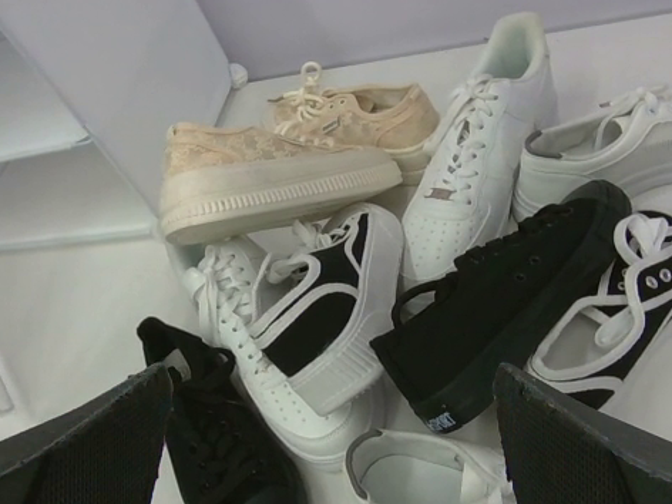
Operator: If a zoomed-in crop is centered on the beige shoe @ (235, 181) and I want it on the white shoe @ (649, 138) instead, which way do I slide the crop, left or right?
Robot: right
Operator: Does dragging the black shoe @ (511, 288) rightward take it away from the middle of the image?
Robot: yes
Operator: With pixel columns counted from the left edge, is the centre column minus the beige shoe @ (235, 181)'s column negative or positive?
Robot: positive
Operator: If this image were rotated a full 360 degrees, on which side of the white shoe @ (649, 138) would the black shoe @ (511, 288) be, right or left?
Robot: left
